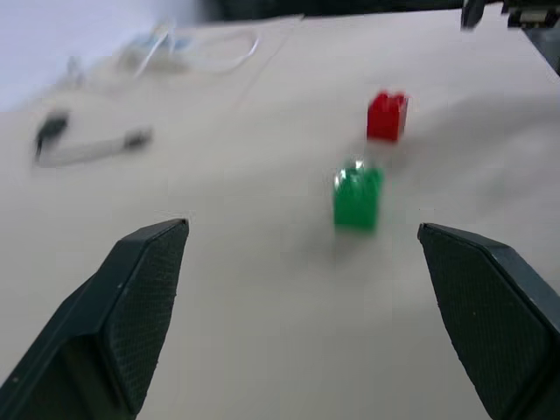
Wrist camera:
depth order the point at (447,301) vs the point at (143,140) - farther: the point at (143,140)
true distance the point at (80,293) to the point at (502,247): 9 cm
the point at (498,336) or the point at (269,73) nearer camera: the point at (498,336)
